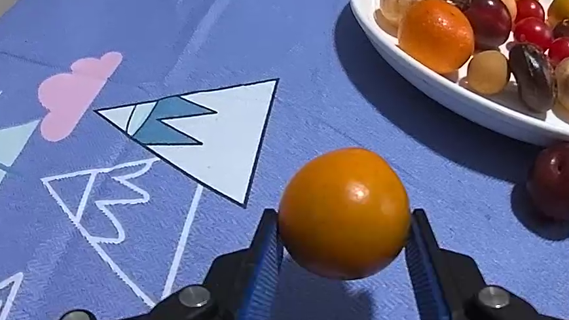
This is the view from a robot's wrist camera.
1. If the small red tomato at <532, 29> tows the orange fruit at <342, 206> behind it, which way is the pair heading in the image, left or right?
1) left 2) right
2
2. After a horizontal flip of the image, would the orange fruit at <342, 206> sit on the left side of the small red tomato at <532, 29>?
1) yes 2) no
2
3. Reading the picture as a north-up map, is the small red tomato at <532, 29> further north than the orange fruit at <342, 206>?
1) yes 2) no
1
